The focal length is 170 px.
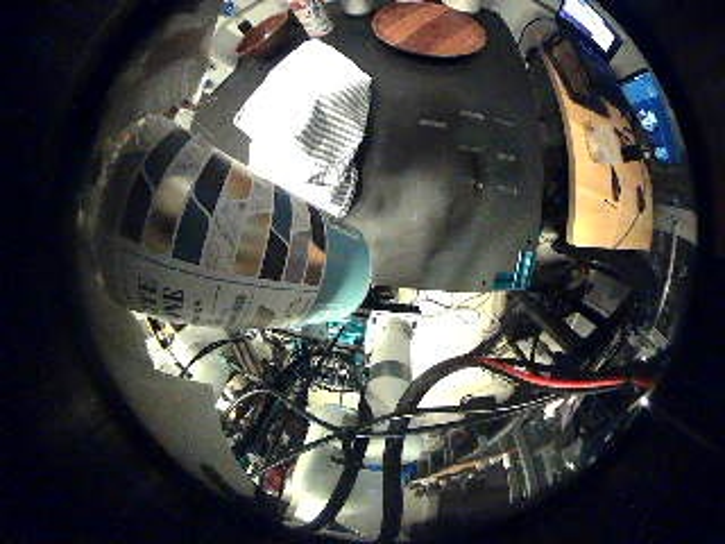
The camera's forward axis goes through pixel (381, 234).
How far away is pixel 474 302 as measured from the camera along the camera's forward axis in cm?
112.2

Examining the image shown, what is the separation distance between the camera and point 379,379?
0.855ft

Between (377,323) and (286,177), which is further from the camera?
(377,323)

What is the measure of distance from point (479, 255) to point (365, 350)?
0.430 metres

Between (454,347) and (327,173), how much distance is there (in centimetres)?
157.5

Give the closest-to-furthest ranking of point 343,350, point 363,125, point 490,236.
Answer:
point 363,125 → point 490,236 → point 343,350

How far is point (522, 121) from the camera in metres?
0.260

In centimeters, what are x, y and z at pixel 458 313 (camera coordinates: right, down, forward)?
(56.2, 64.4, 114.3)

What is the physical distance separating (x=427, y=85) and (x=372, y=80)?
0.380 ft

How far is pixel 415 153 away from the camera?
11.80 inches

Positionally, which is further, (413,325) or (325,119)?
(413,325)

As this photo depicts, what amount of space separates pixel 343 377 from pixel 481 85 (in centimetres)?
107.4

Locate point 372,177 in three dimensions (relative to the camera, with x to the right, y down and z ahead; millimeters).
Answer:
(-22, -96, 313)

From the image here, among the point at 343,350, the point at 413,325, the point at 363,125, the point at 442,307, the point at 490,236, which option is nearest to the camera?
the point at 363,125

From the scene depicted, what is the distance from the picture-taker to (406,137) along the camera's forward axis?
298 millimetres

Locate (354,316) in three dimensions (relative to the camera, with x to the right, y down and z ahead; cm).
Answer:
(-8.2, 24.0, 43.3)

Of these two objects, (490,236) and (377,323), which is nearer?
(490,236)

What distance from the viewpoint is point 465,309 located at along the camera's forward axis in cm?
112.8

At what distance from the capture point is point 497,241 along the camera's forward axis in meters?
0.298

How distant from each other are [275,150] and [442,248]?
0.393 m

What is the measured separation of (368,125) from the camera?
303 mm

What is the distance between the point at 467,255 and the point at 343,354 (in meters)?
0.504

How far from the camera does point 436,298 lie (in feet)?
3.834
